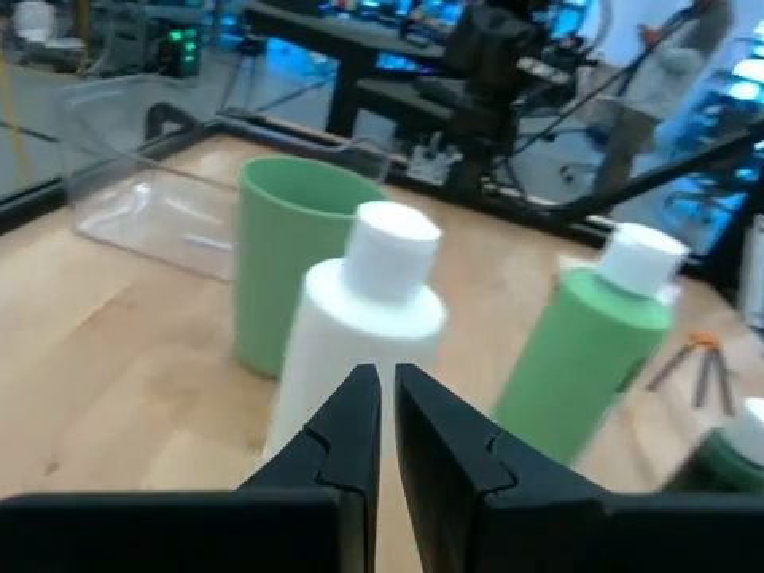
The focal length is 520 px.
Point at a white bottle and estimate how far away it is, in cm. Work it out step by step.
Position in the image: (371, 315)
Opposite edges: (295, 322), (433, 357)
Apparent span = sqrt((433 - 295)^2 + (357 - 322)^2) = 142 px
Actual span ≈ 4.9 cm
Depth = focal length * actual span / apparent span = 520 * 4.9 / 142 = 17.9 cm
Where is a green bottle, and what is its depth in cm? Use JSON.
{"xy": [605, 323], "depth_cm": 21.3}
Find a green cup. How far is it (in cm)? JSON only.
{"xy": [296, 223], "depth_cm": 26.1}
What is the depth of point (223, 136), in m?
0.734
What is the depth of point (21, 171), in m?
2.252
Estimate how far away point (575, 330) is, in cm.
22.1
